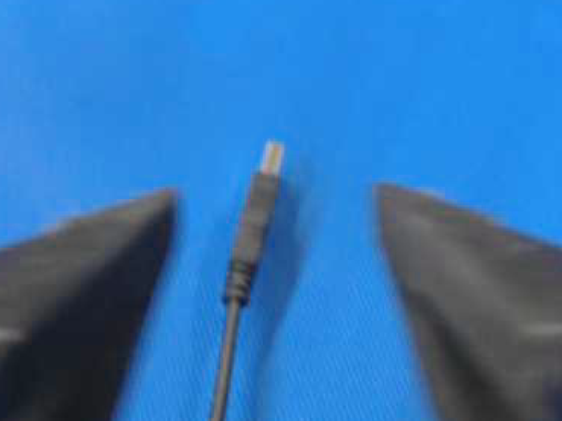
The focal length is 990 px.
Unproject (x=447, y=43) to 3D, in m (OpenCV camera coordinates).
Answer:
(0.050, -0.050, 0.295)

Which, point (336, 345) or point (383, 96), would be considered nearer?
point (336, 345)

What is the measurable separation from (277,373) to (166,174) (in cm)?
6.1

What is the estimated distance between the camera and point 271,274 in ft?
0.81

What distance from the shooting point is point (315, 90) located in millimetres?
279

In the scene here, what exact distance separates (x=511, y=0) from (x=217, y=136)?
0.11 meters

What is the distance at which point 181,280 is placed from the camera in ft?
0.79

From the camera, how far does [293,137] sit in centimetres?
26.9

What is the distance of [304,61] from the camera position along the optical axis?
0.28 metres

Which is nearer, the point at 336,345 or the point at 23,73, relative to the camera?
the point at 336,345

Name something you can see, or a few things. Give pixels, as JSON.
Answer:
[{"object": "wire", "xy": [239, 288]}]

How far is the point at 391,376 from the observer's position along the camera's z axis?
0.776ft

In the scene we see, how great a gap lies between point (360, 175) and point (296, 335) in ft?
0.17

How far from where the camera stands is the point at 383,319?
0.799ft

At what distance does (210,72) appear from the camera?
0.912 ft

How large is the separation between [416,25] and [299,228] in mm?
83

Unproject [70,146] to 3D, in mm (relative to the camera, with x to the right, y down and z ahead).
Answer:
(-55, -17, 259)
